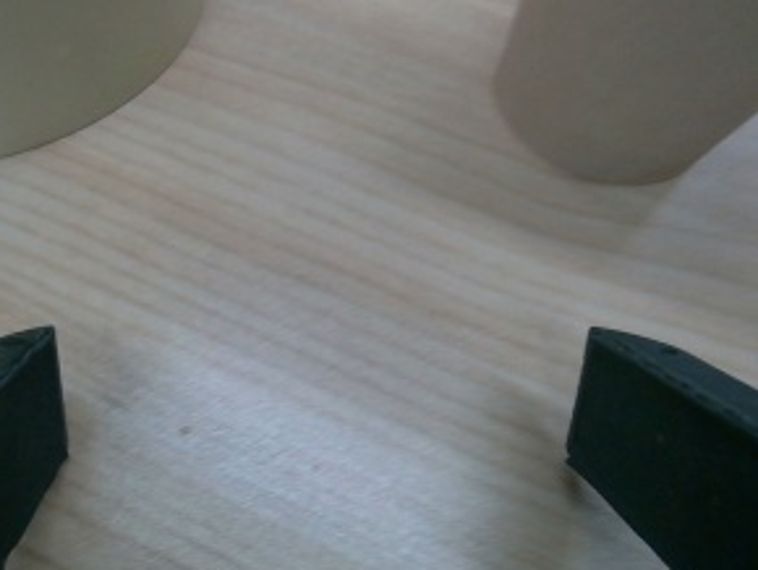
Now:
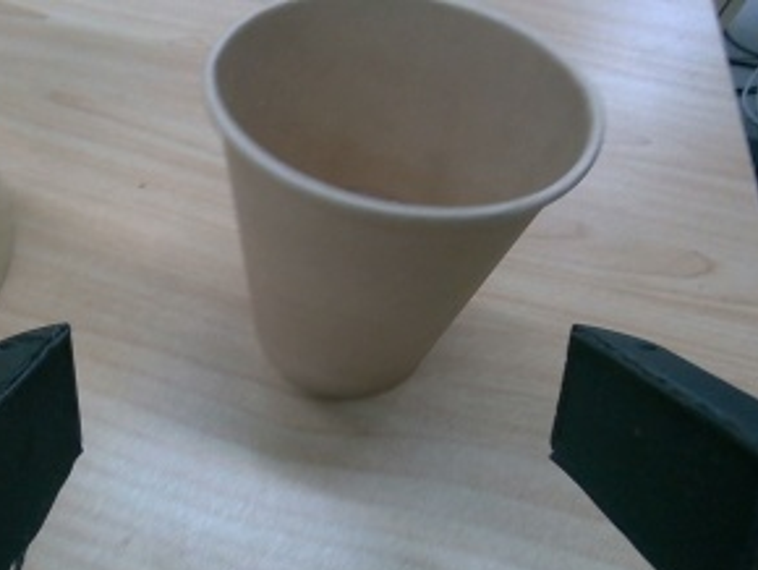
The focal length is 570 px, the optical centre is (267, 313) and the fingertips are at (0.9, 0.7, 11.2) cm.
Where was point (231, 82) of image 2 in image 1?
out of view
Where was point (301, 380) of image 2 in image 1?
[555, 156]
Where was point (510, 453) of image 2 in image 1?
out of view
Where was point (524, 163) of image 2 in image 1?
out of view
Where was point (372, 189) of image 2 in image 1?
out of view
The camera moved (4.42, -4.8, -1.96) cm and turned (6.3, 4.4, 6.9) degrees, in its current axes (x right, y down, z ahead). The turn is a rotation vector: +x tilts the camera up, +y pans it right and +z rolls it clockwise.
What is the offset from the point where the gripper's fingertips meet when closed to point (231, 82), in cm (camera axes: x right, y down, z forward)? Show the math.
In image 1: out of view, so can't triangulate
Estimated depth ≈ 11.9 cm
Right of the camera = (x - centre x) · depth / focal length = (231 - 267) · 11.9 / 570 = -0.8 cm
Down from the camera = (y - centre y) · depth / focal length = (82 - 313) · 11.9 / 570 = -4.8 cm
Offset = (right, down, depth) - fingertips = (-0.8, -4.8, 11.9) - (0.9, 0.7, 11.2) = (-1.7, -5.5, 0.7) cm
Would closing now pinch that exact spot? no
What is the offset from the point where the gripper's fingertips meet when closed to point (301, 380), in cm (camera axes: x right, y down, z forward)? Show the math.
In image 1: (555, 156)
Lens distortion: small
Corrected for the turn = (555, 156) rotated by (-6.3, -4.4, -6.9) degrees = (480, 197)
Shift in y = 197 - 380 = -183 px
Pixels from centre = 197 - 313 = -116 px
Depth = (focal length · move down - pixels from centre · move ahead) / shift = (570 · (-4.8) - (-116) · (-1.96)) / (-183) = (-2736 - 227.36) / (-183) = -2963.36 / (-183) = 16.2 cm
Right of the camera = (x - centre x) · depth / focal length = (301 - 267) · 16.2 / 570 = 1.0 cm
Down from the camera = (y - centre y) · depth / focal length = (380 - 313) · 16.2 / 570 = 1.9 cm
Offset = (right, down, depth) - fingertips = (1.0, 1.9, 16.2) - (0.9, 0.7, 11.2) = (0.1, 1.2, 5.0) cm
Would closing now pinch that exact spot? no
